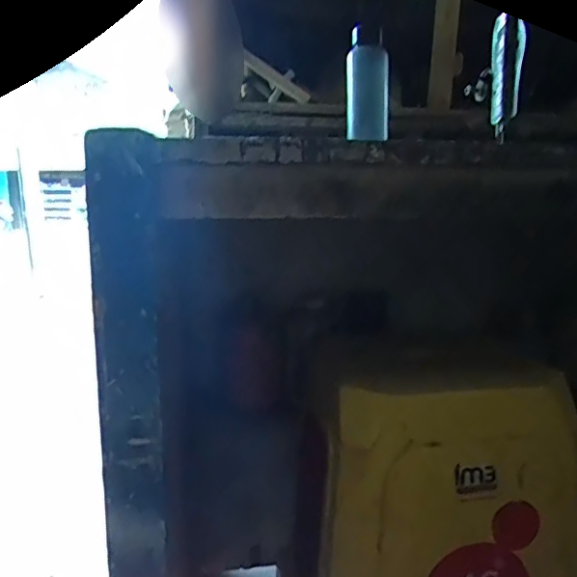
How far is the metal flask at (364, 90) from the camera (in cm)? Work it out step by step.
Edges: (364, 25), (364, 141)
True span ≈ 17.2 cm
Span in the image = 141 - 25 = 116 px
Focal length ≈ 570 px
Depth = focal length * true span / span in the image = 570 * 17.2 / 116 = 84.5 cm
